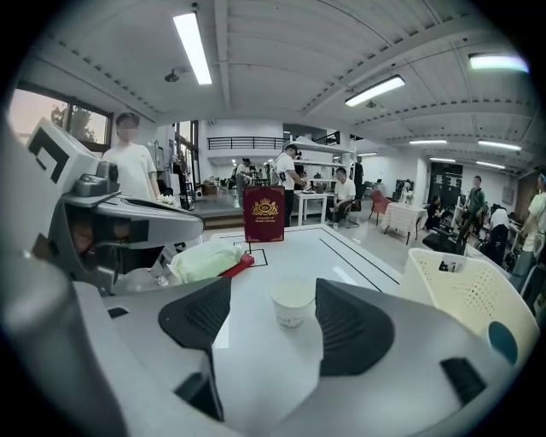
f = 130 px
The scene depth at the spot at x=276, y=264 is 38.6 cm.
Between the spot at x=246, y=112 and the spot at x=154, y=230, the greater distance from the camera belongs to the spot at x=246, y=112.
Of the spot at x=317, y=252 and the spot at x=235, y=283, the one sitting further away is the spot at x=317, y=252.
The estimated depth of the spot at x=169, y=128 from the camera is 278.4 cm.
The range from the camera to the spot at x=334, y=148 is 293.7 cm.
